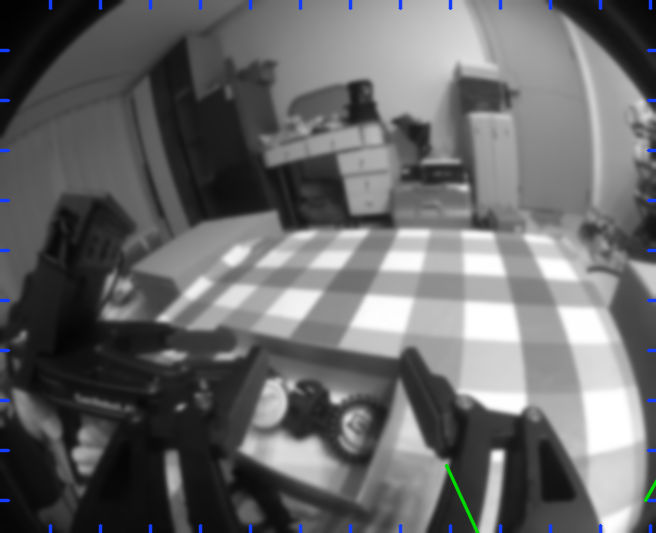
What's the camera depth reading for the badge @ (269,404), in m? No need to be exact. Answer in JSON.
{"answer_m": 0.2}
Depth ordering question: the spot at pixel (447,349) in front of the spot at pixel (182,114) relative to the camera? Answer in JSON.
{"answer": true}
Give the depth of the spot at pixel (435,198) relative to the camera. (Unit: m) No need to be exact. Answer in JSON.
{"answer_m": 1.2}
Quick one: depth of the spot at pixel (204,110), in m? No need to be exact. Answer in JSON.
{"answer_m": 1.6}
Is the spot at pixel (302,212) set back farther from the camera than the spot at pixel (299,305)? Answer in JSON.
{"answer": true}
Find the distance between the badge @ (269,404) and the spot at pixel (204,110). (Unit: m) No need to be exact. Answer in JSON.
{"answer_m": 2.4}
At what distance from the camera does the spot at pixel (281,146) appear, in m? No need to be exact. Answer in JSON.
{"answer_m": 1.6}
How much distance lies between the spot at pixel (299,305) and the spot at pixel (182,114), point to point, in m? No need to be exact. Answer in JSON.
{"answer_m": 2.7}
